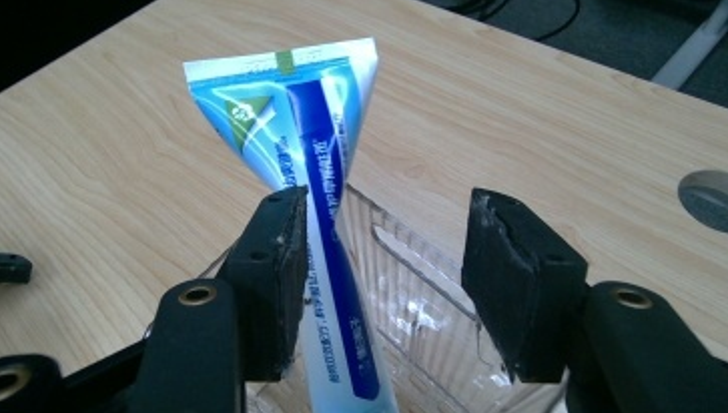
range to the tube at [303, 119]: 13 cm.
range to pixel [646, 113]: 32 cm.
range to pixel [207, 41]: 42 cm.
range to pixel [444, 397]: 22 cm.
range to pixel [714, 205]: 29 cm.
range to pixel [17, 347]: 26 cm.
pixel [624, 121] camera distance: 32 cm.
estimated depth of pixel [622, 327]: 6 cm.
